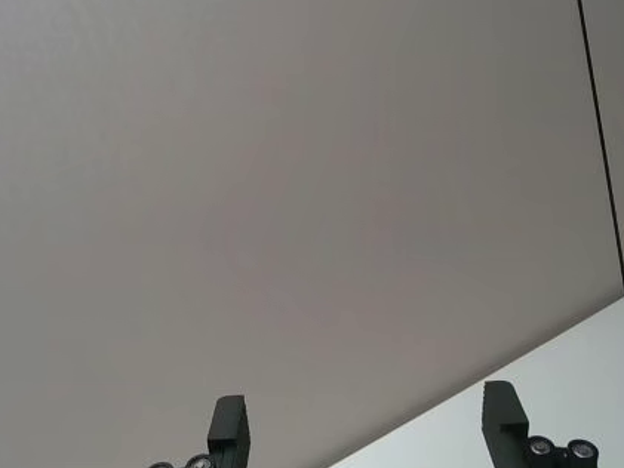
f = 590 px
Prompt: What depth would a depth sensor at the camera report for point column 60, row 86?
(A) 325 millimetres
(B) 622 millimetres
Response: A

Prompt: From the camera, how far is point column 36, row 326?
(A) 536 millimetres
(B) 344 millimetres
Response: B

Prompt: point column 337, row 246 vs point column 117, row 122, which is further away
(A) point column 117, row 122
(B) point column 337, row 246
Response: B

Prompt: Which is nearer to the camera, would you say: point column 507, row 363 or point column 285, row 268?
(A) point column 285, row 268
(B) point column 507, row 363
Response: A

